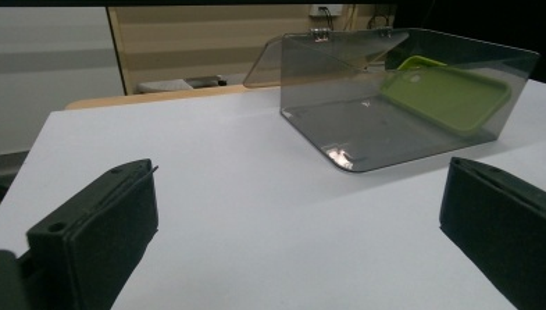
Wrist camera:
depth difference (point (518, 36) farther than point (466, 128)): 0.744 meters
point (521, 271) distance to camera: 0.071 meters
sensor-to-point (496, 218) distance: 0.076 meters
